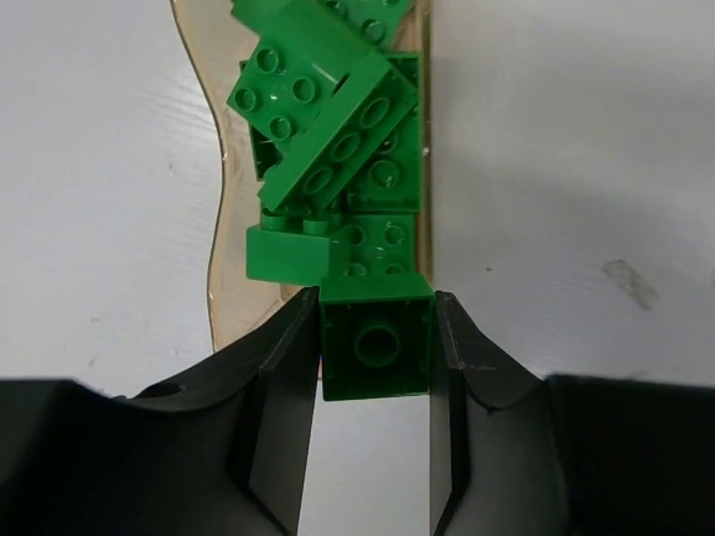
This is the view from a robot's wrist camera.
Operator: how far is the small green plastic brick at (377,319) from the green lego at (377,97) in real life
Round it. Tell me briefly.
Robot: About 0.08 m apart.
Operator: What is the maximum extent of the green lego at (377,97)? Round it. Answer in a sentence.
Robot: It's 0.06 m long.
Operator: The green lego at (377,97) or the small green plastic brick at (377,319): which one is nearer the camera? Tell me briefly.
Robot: The small green plastic brick.
